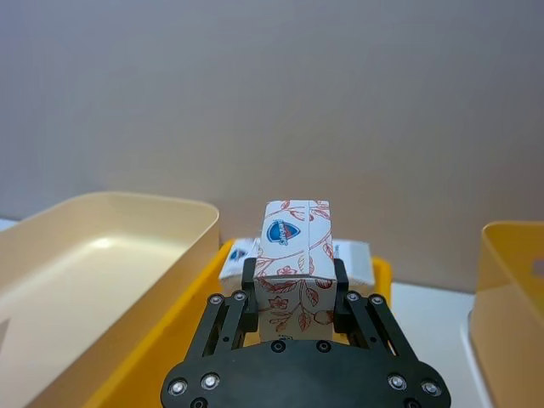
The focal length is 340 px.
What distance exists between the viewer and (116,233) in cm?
52.3

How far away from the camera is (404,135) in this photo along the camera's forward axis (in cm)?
35.0

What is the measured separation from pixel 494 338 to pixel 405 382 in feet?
0.717

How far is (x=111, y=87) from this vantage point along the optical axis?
1.442 feet

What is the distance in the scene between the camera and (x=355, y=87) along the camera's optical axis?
0.346 m

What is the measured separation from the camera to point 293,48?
0.349 meters

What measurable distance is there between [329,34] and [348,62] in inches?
1.33

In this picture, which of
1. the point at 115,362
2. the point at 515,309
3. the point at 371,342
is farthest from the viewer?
the point at 115,362

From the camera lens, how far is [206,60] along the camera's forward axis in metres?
0.383

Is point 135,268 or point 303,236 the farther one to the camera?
point 135,268

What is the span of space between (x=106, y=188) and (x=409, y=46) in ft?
1.498

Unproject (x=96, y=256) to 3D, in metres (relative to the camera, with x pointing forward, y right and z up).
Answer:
(0.490, -0.261, -0.077)

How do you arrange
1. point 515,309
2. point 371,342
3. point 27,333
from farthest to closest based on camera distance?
point 27,333 → point 515,309 → point 371,342

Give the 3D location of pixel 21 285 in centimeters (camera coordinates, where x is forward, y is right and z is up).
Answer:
(42.1, -32.0, -10.3)

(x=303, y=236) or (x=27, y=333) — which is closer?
(x=303, y=236)

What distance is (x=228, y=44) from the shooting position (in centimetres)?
36.8

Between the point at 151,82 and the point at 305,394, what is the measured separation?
414mm

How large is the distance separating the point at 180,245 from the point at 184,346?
211mm

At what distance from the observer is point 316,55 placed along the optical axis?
345 millimetres

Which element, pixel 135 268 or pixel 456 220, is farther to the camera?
pixel 135 268

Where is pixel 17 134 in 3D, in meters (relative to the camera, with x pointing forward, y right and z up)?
(0.533, -0.412, 0.112)

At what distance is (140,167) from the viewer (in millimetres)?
479

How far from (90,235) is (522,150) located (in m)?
0.567
